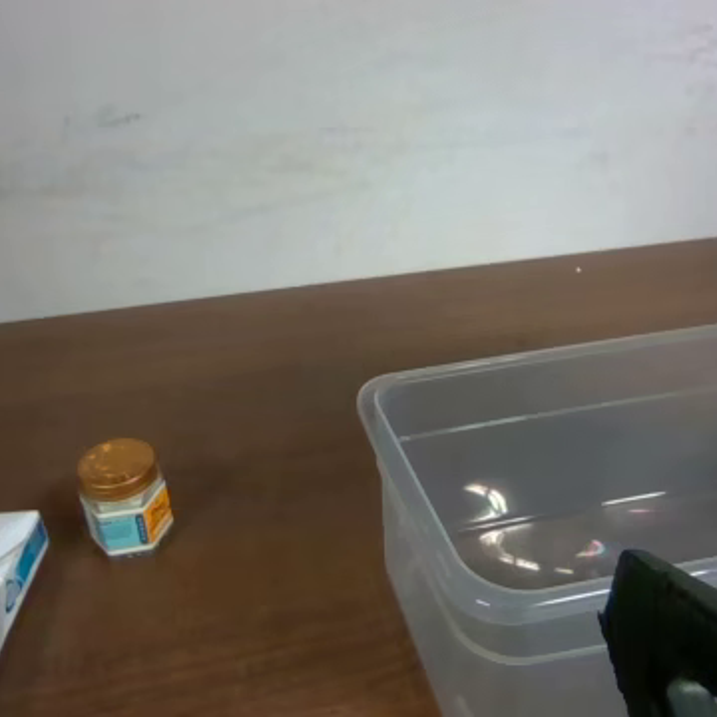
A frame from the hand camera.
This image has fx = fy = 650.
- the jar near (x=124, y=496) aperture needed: 4 cm
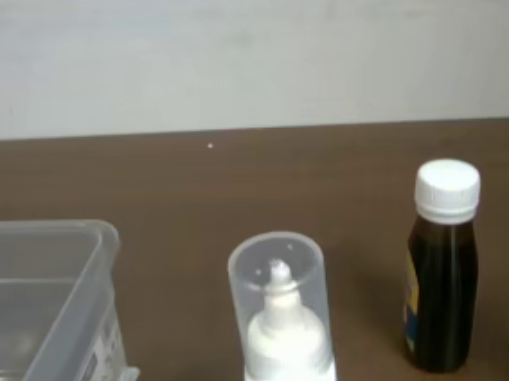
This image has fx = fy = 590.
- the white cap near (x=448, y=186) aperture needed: 3 cm
